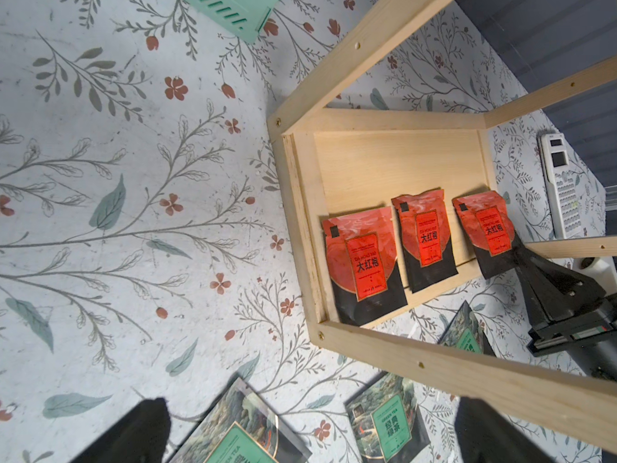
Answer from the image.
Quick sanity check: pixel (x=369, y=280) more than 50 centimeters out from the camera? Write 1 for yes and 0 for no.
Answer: 0
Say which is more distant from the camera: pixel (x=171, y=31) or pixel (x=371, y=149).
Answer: Pixel (x=371, y=149).
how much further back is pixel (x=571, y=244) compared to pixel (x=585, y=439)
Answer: 23.5 centimeters.
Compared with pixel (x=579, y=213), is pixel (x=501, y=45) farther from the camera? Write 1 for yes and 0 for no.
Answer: 0
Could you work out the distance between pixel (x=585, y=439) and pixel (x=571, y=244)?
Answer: 31.1 centimeters.
